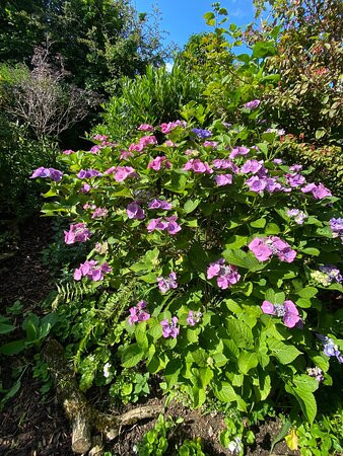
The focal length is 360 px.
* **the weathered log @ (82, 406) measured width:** 10 centimeters
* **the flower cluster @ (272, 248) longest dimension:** 14 centimeters
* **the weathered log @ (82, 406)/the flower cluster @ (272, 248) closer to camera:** the flower cluster
